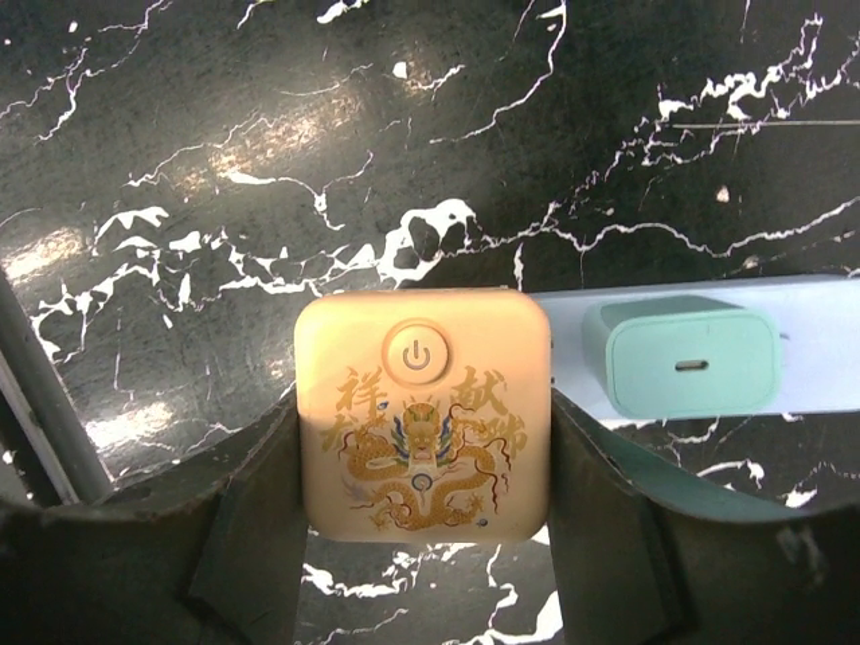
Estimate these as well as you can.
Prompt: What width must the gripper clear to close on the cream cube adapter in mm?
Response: Approximately 55 mm.

